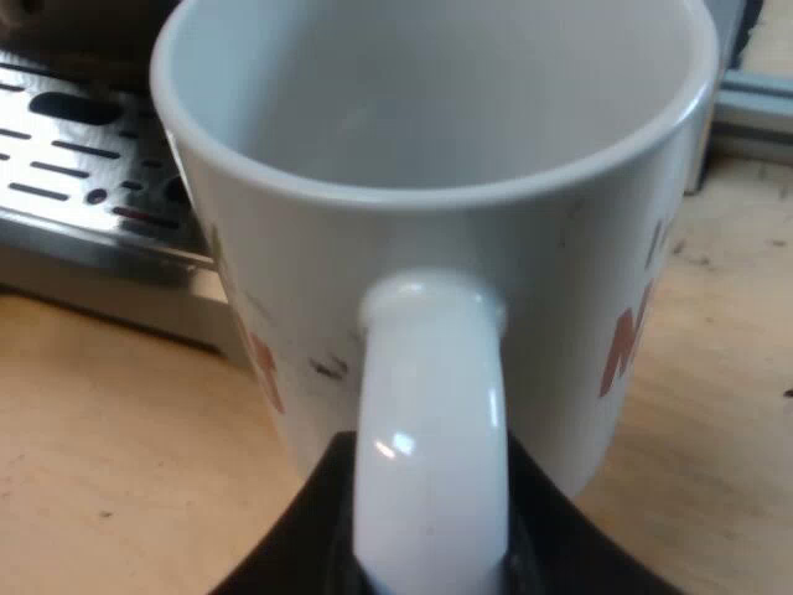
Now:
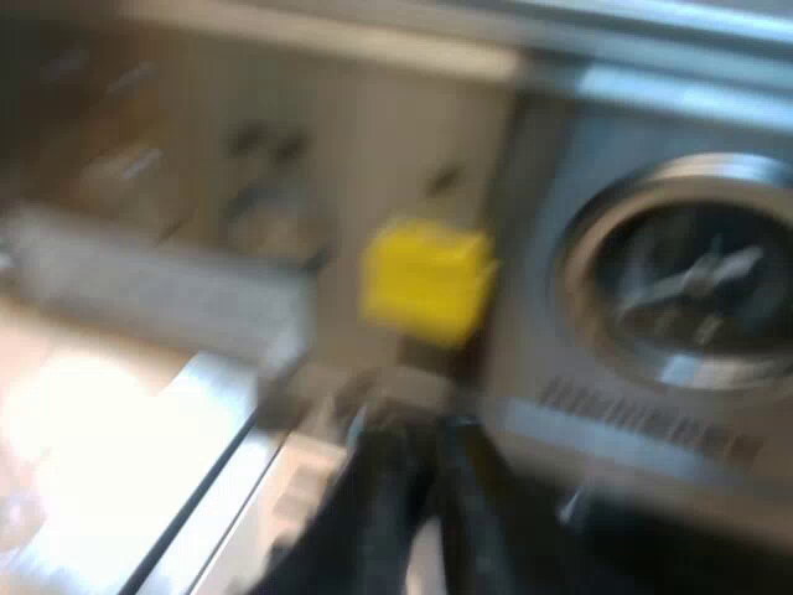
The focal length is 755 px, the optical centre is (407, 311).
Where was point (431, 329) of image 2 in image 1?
out of view
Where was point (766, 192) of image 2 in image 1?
out of view
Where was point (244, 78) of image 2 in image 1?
out of view
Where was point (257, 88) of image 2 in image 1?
out of view
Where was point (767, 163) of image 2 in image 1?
out of view
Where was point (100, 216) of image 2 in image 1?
out of view
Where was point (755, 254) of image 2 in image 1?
out of view
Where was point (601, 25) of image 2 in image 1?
out of view
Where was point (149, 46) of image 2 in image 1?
out of view
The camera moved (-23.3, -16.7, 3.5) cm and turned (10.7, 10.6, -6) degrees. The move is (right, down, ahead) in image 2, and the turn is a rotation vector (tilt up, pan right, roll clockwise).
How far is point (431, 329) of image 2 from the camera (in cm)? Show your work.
Match in image 1: out of view, so can't triangulate
Depth ≈ 14.7 cm
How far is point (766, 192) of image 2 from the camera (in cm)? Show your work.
Match in image 1: out of view, so can't triangulate
Depth ≈ 11.2 cm
